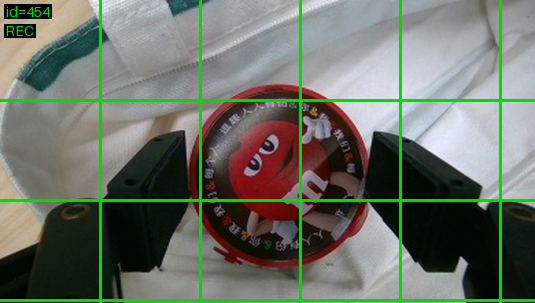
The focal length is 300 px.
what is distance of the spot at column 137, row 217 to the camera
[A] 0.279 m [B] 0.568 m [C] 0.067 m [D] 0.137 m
[C] 0.067 m
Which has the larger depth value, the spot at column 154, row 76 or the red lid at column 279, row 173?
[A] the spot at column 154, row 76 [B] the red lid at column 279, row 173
[A] the spot at column 154, row 76
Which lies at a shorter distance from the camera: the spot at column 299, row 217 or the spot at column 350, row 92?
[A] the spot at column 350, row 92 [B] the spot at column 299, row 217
[B] the spot at column 299, row 217
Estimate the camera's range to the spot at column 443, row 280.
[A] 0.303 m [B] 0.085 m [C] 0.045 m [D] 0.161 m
[D] 0.161 m
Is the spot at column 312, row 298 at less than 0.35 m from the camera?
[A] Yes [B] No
[A] Yes
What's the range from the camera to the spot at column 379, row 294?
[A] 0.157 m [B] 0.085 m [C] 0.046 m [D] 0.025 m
[A] 0.157 m
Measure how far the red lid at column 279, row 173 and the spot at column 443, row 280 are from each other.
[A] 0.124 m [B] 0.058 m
[A] 0.124 m
